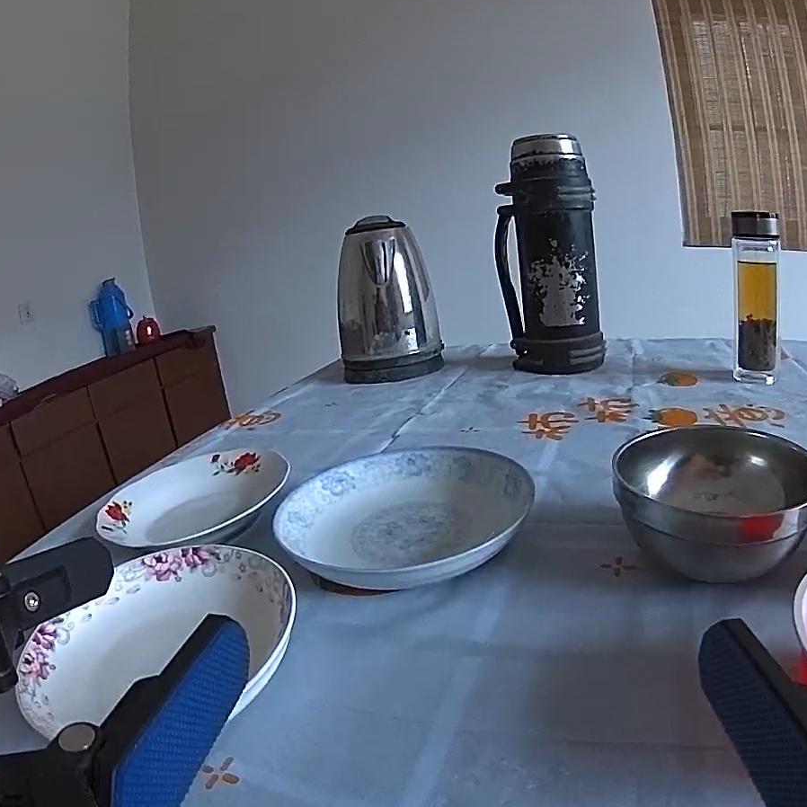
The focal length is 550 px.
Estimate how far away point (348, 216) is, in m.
2.044
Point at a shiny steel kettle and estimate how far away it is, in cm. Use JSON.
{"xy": [383, 283], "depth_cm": 76.5}
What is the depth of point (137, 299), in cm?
242.6
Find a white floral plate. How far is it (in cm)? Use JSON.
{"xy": [78, 660], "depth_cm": 24.9}
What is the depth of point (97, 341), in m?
2.220
